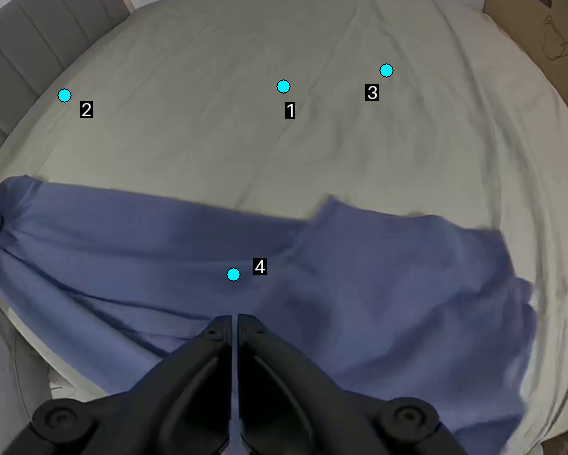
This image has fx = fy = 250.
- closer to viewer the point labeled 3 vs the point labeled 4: the point labeled 4
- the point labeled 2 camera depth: 35.1 cm
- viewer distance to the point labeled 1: 25.7 cm
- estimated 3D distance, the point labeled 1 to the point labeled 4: 21.8 cm
